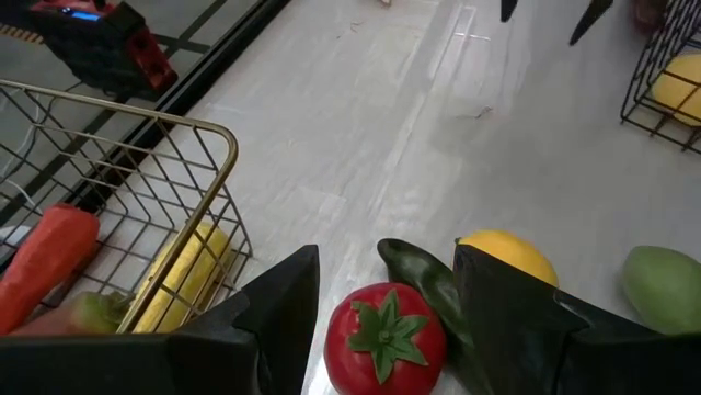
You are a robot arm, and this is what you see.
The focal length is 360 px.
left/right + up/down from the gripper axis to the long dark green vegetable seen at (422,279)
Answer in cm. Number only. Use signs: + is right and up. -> [3.4, -7.1]
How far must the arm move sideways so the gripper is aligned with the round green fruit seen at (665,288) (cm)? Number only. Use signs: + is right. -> 17.7
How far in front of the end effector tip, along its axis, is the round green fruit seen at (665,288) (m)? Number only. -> 0.085
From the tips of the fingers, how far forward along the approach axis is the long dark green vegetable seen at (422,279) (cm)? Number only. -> 10.3
